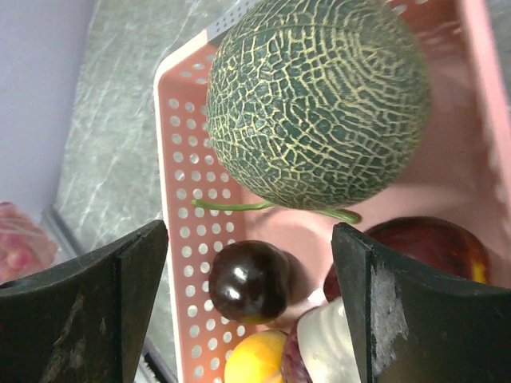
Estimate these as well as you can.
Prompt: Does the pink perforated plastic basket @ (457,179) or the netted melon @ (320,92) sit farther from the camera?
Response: pink perforated plastic basket

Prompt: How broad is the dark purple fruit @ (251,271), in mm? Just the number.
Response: 59

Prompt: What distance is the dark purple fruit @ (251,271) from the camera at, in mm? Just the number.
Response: 220

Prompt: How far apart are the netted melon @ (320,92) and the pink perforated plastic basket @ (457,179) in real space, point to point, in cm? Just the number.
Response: 12.1

